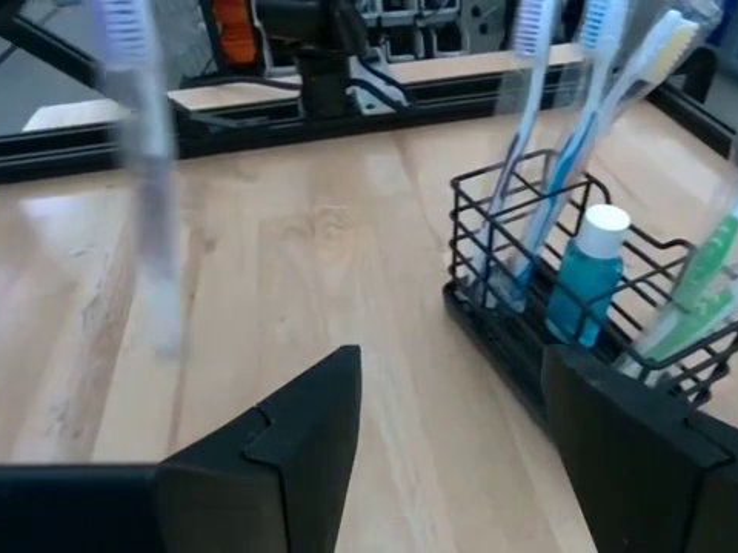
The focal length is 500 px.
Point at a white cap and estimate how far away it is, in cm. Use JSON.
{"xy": [605, 228], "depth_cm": 24.5}
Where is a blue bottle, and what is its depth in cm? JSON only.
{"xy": [591, 271], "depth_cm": 26.1}
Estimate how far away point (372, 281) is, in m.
0.371
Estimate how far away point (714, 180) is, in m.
0.448
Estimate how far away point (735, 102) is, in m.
2.344
